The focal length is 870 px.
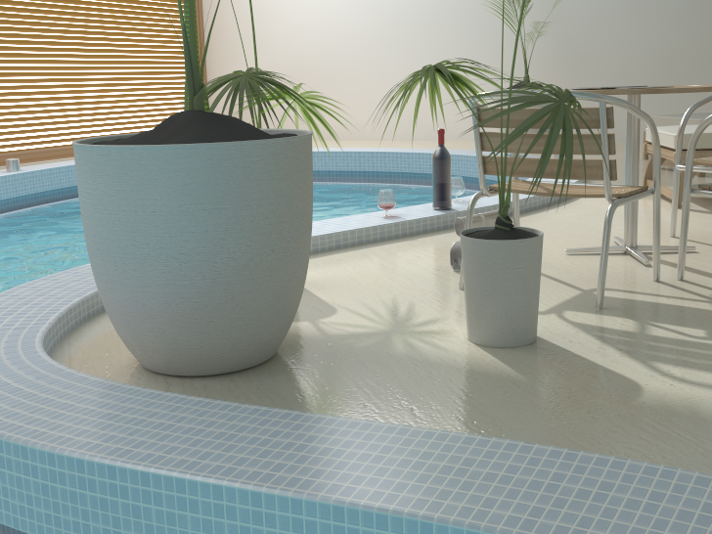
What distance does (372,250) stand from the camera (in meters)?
4.05

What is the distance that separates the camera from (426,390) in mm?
2230

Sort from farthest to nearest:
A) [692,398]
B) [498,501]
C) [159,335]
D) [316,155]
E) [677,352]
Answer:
1. [316,155]
2. [677,352]
3. [159,335]
4. [692,398]
5. [498,501]

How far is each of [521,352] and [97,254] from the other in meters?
1.21

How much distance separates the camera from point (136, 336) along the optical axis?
7.67ft

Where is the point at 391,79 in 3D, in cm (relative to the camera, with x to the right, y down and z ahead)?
(46, -239, 1098)

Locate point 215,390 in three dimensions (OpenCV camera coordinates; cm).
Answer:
(-37, 32, 228)

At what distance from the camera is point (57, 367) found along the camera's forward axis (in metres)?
2.26

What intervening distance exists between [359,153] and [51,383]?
6.81 meters

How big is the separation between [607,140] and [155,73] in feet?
31.8

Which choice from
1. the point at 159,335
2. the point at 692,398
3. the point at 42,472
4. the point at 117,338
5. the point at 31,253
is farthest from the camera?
the point at 31,253

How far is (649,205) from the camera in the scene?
512 centimetres

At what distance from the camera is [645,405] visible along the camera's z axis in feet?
6.83

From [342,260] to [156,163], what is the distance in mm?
1788

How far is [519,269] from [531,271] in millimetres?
45

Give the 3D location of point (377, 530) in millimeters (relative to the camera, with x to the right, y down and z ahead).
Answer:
(36, 443, 1479)

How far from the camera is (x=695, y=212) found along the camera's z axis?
15.8 ft

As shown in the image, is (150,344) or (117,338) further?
(117,338)

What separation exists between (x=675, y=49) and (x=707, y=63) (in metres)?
0.37

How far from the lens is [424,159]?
27.4 ft

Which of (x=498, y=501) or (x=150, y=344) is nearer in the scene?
(x=498, y=501)

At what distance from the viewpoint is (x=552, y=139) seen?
2.12 metres

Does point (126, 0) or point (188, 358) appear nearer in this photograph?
point (188, 358)
